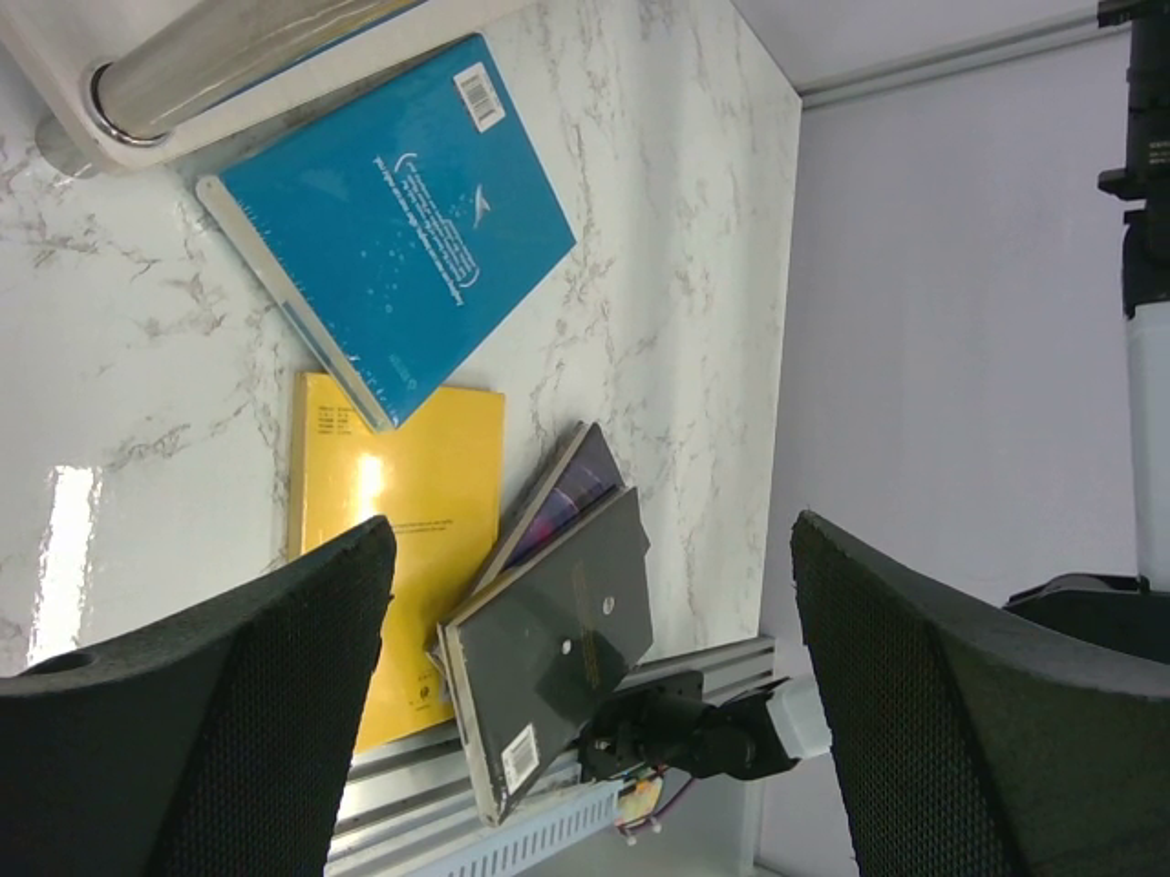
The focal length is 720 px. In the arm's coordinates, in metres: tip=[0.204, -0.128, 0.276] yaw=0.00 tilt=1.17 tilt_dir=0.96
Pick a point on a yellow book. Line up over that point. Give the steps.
Yellow book: pixel (428, 474)
Going straight down, the gripper lands at: (96, 477)
Error right in the picture ≈ 0.174 m
Error up in the picture ≈ -0.008 m
Picture right, in the arm's axes = (cos(yaw), sin(yaw)) = (cos(0.00), sin(0.00)) = (1.000, 0.000)
Picture up, in the arm's axes = (-sin(yaw), cos(yaw)) = (0.000, 1.000)
Move = error right × picture right + error up × picture up = 0.174 × (1.000, 0.000) + (-0.008) × (0.000, 1.000) = (0.174, -0.008) m
Goal = tip + move = (0.204, -0.128) + (0.174, -0.008) = (0.378, -0.136) m
Length of the move = √(0.174² + (-0.008)²) = 0.174 m
Lined up to begin with (within 0.02 m)? 0.174 ≥ 0.02, so no
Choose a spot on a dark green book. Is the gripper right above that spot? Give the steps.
Dark green book: pixel (551, 638)
Going straight down, the gripper lands at: (96, 477)
Error right in the picture ≈ 0.251 m
Error up in the picture ≈ -0.123 m
Picture right, in the arm's axes = (cos(yaw), sin(yaw)) = (cos(0.00), sin(0.00)) = (1.000, 0.000)
Picture up, in the arm's axes = (-sin(yaw), cos(yaw)) = (0.000, 1.000)
Move = error right × picture right + error up × picture up = 0.251 × (1.000, 0.000) + (-0.123) × (0.000, 1.000) = (0.251, -0.123) m
Goal = tip + move = (0.204, -0.128) + (0.251, -0.123) = (0.455, -0.251) m
Length of the move = √(0.251² + (-0.123)²) = 0.280 m
Lined up (within 0.02 m)? 0.280 ≥ 0.02, so no
